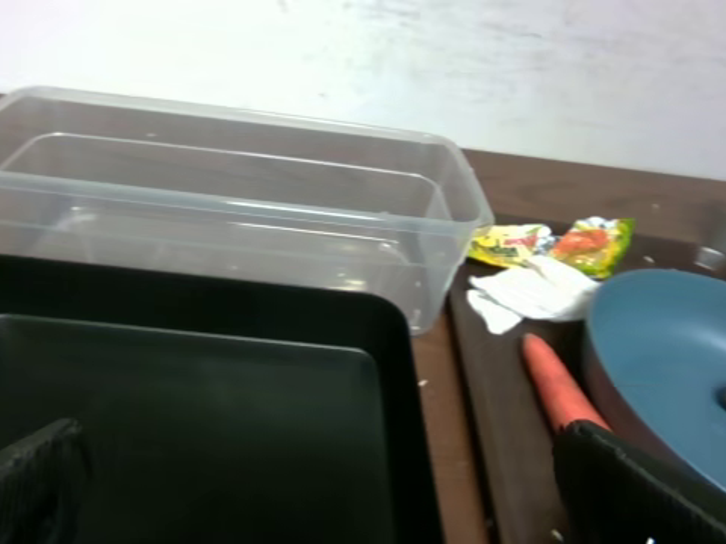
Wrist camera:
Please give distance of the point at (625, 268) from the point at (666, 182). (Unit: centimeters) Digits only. 26.3
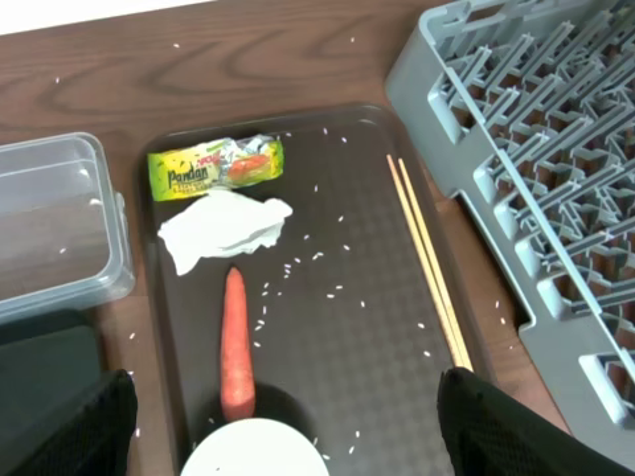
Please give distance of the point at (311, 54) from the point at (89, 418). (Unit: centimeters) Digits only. 51.9
